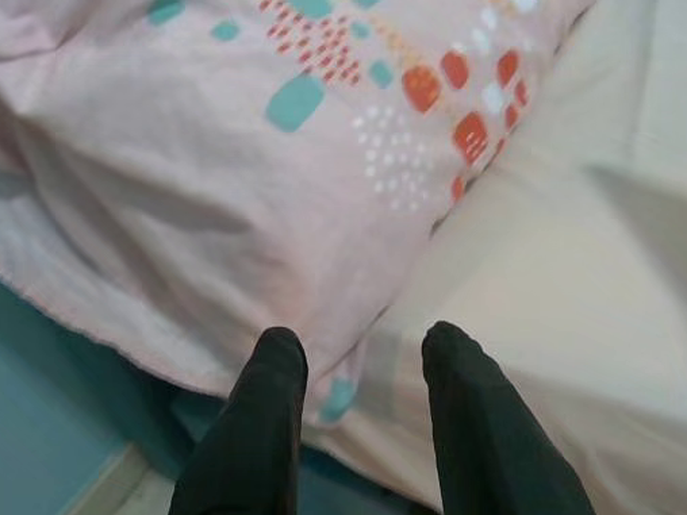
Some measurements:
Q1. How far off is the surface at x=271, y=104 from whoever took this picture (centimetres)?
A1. 29.0 centimetres

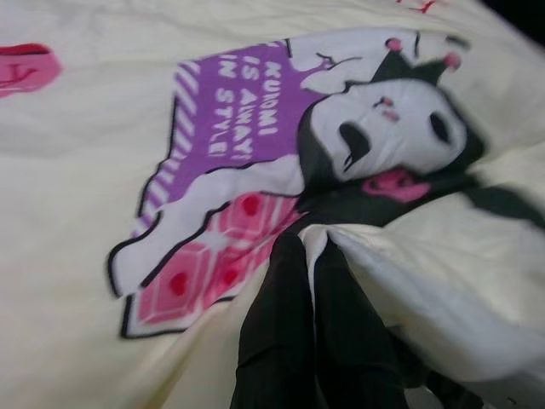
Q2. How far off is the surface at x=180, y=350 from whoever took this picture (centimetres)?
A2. 12.7 centimetres

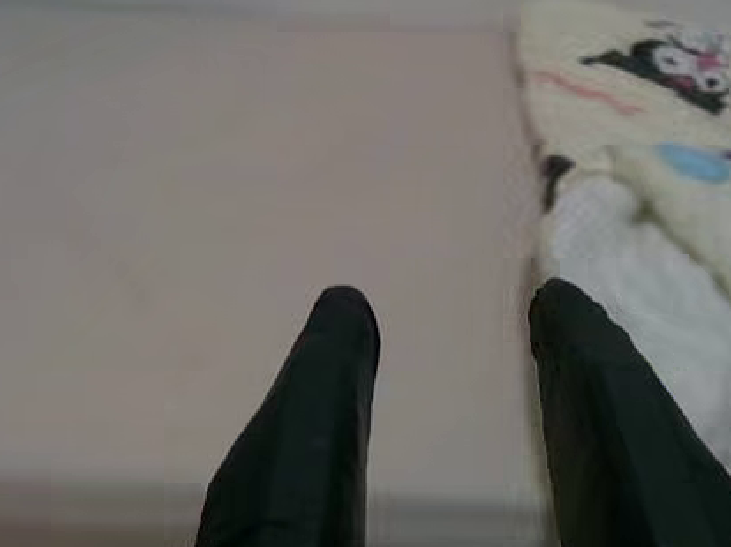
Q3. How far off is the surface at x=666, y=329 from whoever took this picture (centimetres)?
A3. 56.2 centimetres

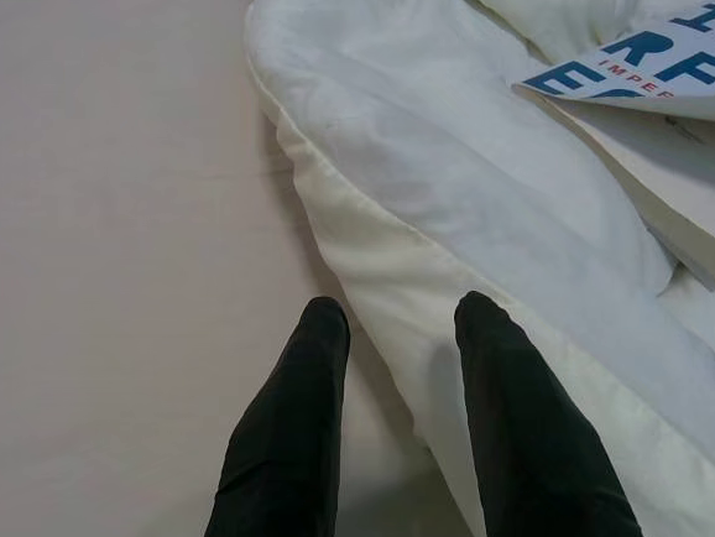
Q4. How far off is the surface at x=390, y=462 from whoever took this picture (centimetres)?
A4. 22.8 centimetres

